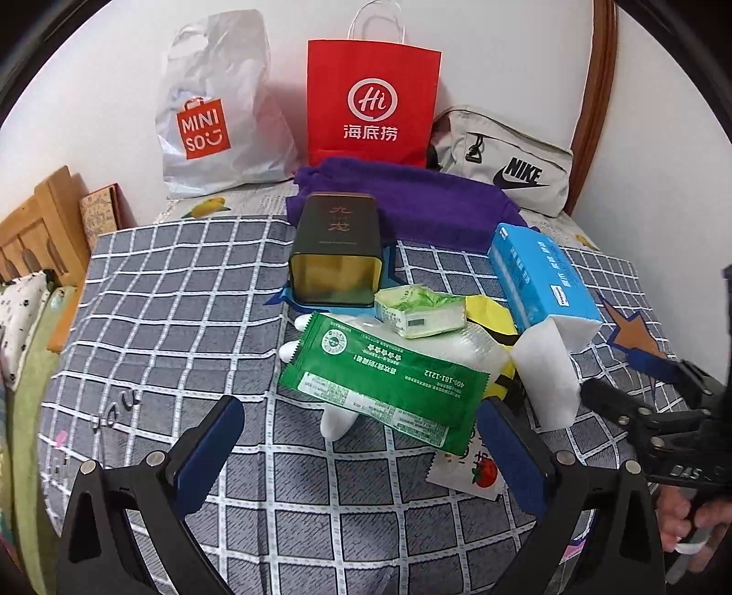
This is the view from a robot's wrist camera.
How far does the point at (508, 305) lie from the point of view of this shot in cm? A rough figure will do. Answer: About 29 centimetres.
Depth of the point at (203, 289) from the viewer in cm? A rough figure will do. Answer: About 27 centimetres.
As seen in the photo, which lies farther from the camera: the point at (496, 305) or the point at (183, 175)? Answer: The point at (183, 175).
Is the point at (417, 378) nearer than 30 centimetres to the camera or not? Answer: Yes.
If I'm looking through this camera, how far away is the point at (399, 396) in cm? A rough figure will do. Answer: About 17 centimetres.
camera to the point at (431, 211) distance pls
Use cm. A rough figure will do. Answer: About 40 centimetres.
